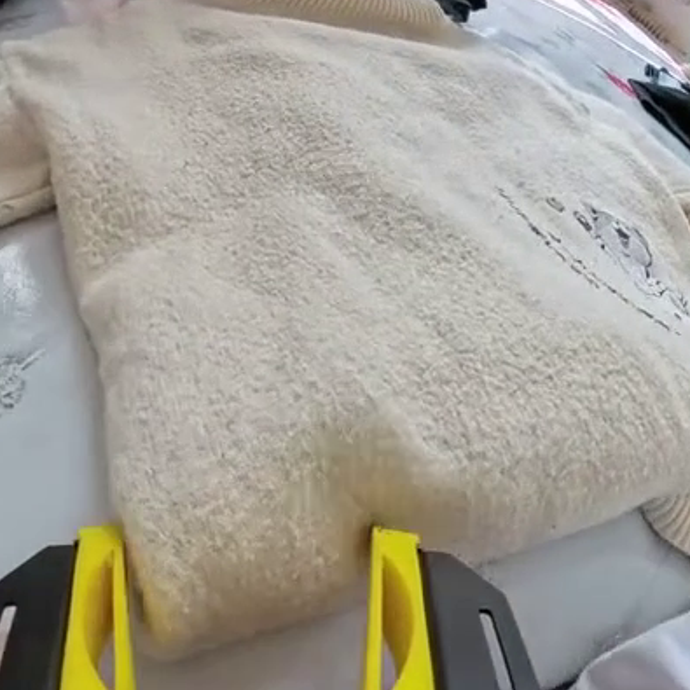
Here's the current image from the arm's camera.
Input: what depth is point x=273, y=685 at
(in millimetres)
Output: 163 mm
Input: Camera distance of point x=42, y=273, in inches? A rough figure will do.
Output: 10 in
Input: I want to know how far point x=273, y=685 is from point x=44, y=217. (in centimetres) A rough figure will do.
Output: 29 cm
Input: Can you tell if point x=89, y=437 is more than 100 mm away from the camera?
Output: yes
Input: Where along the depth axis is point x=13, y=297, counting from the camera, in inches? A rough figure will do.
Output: 9 in
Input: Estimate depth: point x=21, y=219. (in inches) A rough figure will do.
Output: 10 in
